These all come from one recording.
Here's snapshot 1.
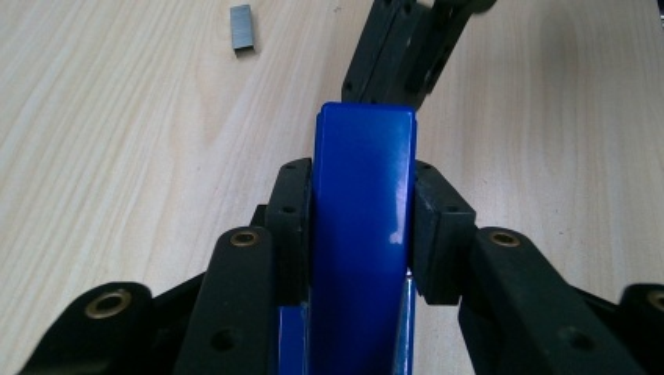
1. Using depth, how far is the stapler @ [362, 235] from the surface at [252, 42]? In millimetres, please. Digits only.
172
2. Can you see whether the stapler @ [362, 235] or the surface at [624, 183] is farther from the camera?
surface at [624, 183]
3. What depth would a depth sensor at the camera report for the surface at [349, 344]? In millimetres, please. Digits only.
79
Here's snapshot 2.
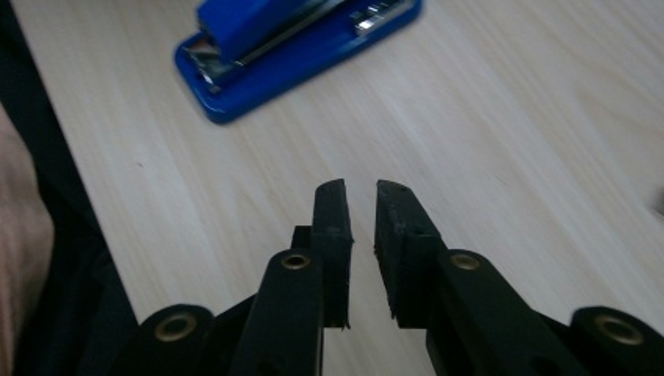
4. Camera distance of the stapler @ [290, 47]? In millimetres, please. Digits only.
175
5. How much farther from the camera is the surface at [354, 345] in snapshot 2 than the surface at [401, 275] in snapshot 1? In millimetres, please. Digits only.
70
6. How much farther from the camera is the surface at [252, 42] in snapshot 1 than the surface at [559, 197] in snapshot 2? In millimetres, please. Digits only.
42
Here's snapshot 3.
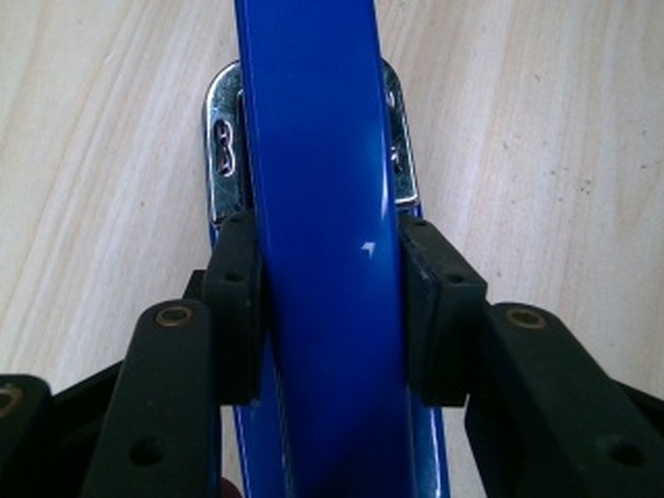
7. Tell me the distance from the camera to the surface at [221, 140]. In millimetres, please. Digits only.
118
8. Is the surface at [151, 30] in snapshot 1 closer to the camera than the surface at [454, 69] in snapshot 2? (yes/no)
No.
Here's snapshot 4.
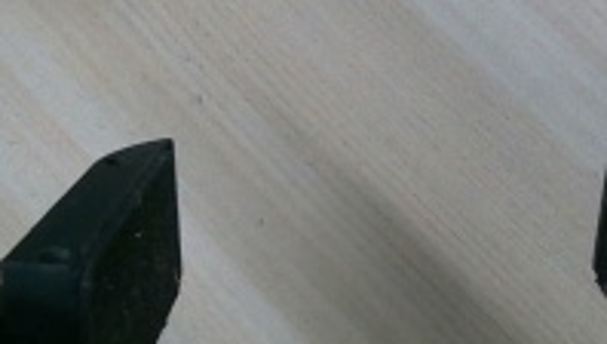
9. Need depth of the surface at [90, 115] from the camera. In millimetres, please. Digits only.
163
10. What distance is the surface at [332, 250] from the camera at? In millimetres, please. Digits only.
153
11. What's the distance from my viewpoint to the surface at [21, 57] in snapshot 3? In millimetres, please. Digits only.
138
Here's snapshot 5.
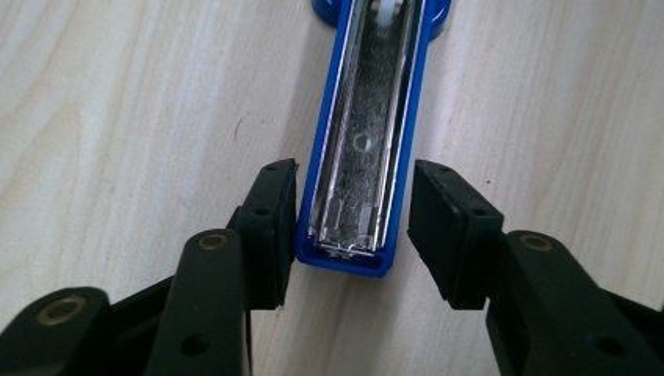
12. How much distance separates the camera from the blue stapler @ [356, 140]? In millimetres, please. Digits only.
95
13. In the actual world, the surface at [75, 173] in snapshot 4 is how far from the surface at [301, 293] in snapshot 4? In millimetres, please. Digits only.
61
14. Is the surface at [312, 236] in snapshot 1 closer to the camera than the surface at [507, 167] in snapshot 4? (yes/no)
Yes.
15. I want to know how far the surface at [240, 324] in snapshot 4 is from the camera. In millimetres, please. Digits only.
153
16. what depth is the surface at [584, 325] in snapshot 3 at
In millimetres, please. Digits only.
127
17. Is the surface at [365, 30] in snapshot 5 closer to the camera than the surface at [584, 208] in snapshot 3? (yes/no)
Yes.
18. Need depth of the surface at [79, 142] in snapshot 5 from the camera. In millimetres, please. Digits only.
119
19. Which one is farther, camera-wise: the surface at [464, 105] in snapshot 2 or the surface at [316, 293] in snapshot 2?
surface at [464, 105] in snapshot 2
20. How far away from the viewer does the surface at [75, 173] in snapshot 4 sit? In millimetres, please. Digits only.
161
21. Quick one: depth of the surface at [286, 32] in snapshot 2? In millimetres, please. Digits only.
169
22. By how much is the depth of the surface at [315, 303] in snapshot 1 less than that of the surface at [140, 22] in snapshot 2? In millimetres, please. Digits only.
111
